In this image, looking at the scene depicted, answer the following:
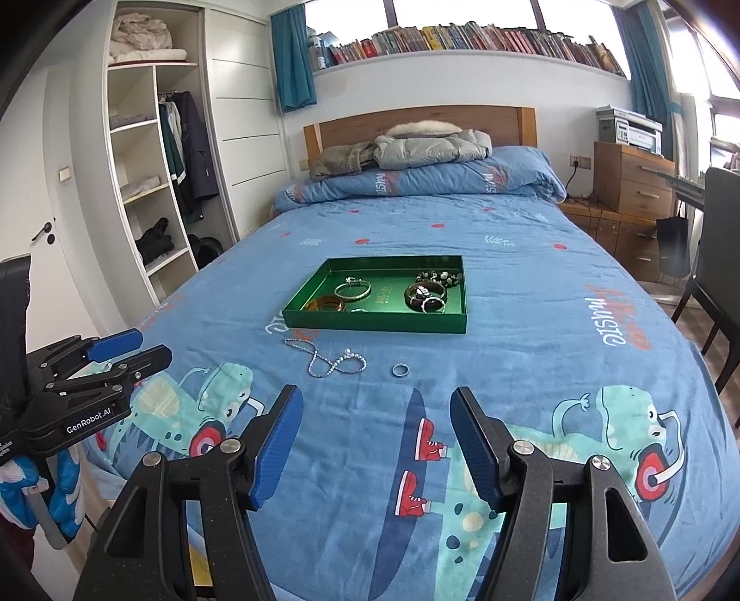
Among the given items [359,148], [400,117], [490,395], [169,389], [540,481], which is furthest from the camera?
[400,117]

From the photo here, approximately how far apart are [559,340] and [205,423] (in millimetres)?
526

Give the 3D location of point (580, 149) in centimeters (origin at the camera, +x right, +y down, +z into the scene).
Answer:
(135.9, -110.7, 129.3)

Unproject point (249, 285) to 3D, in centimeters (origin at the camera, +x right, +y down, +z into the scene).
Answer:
(-32.2, -7.8, 67.3)

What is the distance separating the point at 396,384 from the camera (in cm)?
34.1

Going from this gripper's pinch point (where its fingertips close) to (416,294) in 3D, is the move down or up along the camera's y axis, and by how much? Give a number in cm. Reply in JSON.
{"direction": "up", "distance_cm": 7.4}

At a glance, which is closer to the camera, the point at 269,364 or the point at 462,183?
the point at 269,364

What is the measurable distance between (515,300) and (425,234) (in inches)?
16.11

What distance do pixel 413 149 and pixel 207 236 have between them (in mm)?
1368

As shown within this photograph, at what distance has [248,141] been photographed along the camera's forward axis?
146.7 cm

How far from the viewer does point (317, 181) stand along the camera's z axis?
1421 mm

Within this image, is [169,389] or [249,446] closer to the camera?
[249,446]

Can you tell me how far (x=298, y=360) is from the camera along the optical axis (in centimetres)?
40.8

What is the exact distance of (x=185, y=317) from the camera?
59.1cm

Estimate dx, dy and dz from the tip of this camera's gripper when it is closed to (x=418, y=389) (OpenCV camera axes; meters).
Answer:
(0.048, 0.052, 0.200)

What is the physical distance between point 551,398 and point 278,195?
1.62 m

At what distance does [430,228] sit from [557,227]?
458 mm

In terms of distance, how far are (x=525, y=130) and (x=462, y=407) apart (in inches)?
75.49

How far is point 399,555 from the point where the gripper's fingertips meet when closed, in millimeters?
178

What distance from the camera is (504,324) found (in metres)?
0.41

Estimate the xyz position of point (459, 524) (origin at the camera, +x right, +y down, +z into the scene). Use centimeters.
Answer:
(7.3, 18.4, 19.4)

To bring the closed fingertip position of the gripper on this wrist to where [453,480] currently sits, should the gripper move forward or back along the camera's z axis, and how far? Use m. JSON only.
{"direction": "forward", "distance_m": 0.104}

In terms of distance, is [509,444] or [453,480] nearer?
[509,444]

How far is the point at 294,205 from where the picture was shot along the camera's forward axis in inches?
57.58

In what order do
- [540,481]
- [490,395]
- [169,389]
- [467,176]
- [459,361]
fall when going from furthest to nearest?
[467,176], [169,389], [459,361], [490,395], [540,481]

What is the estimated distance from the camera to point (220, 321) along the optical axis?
1.766 feet

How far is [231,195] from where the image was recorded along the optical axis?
142.9 centimetres
